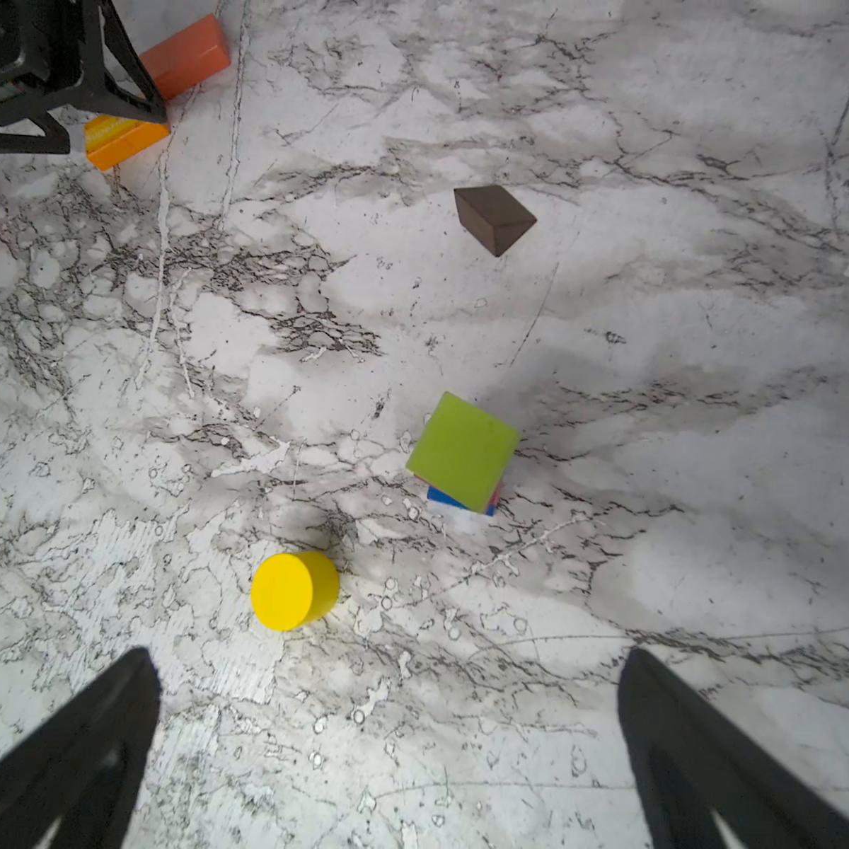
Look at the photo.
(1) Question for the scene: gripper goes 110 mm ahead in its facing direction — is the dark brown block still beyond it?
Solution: Yes
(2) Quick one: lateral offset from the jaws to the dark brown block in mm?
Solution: 52 mm right
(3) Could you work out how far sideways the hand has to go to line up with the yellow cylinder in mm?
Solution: 39 mm left
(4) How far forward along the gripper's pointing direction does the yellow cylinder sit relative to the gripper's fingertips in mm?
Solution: About 87 mm
